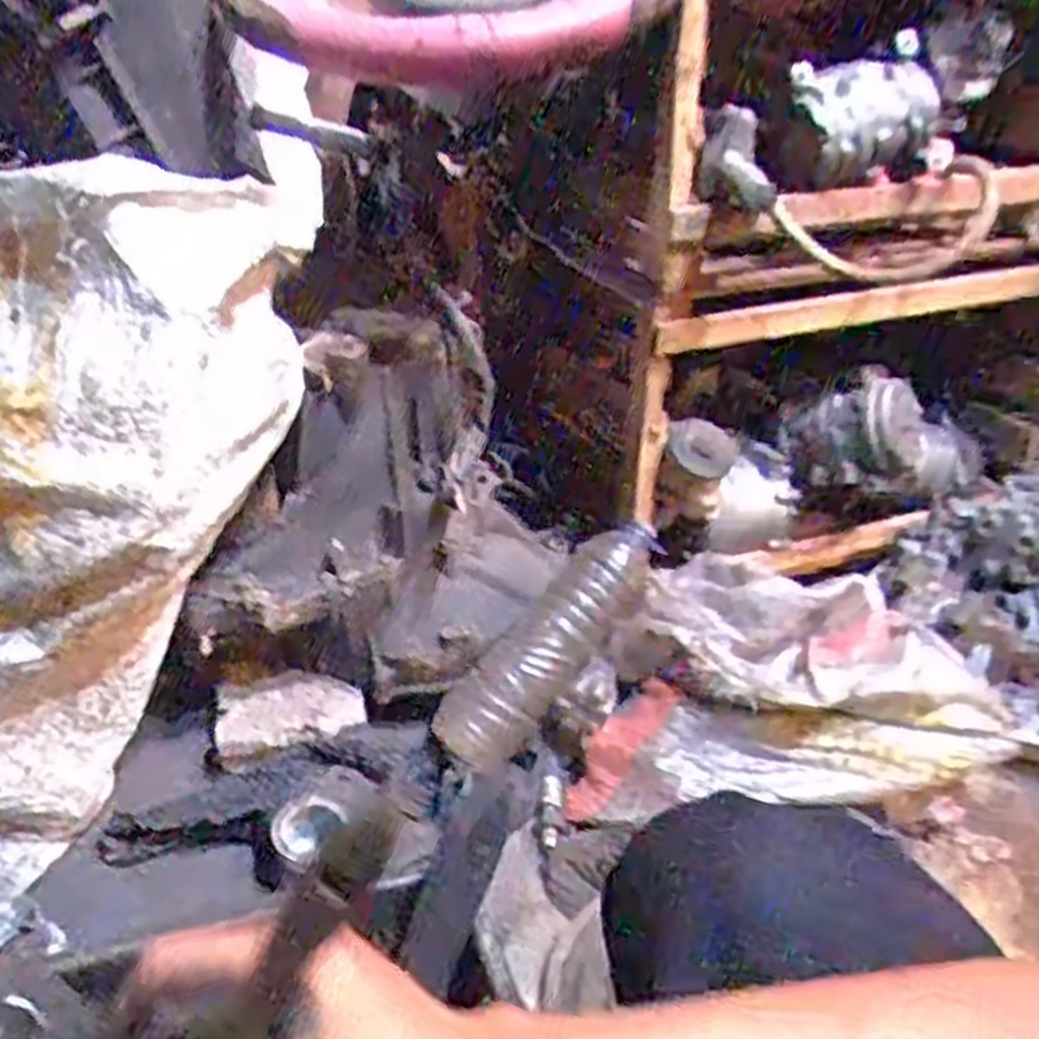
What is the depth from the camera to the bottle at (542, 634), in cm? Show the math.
Opposite edges: (653, 533), (449, 757)
True size parallel to the image plane ≈ 32.2 cm
Size in the image = √((653 - 449)² + (757 - 533)²) = 303 px
Focal length ≈ 960 px
Distance from the camera = focal length · true size / size in the image = 960 · 32.2 / 303 = 102.0 cm
